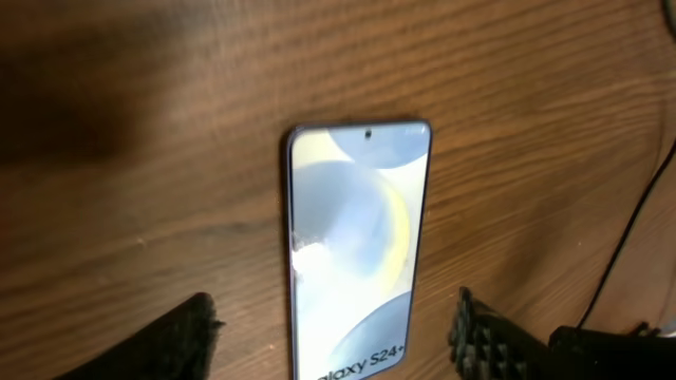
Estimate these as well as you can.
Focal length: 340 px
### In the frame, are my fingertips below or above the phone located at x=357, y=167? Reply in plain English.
In the frame, the fingertips are below the phone located at x=357, y=167.

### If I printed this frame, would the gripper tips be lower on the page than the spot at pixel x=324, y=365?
No.

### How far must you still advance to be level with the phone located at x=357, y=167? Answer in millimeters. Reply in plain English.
Looking down the gripper's axis, the fingertips are behind the phone located at x=357, y=167 by 73 mm.

